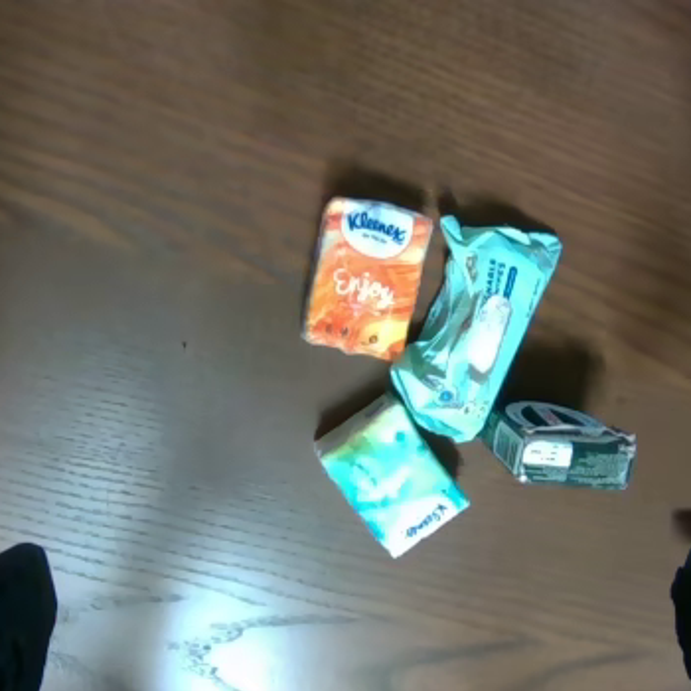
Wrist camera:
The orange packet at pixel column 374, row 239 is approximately fifty-two millimetres in width.
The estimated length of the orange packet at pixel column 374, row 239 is seventy-five millimetres.
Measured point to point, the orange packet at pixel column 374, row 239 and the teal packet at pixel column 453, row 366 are seventy-six millimetres apart.
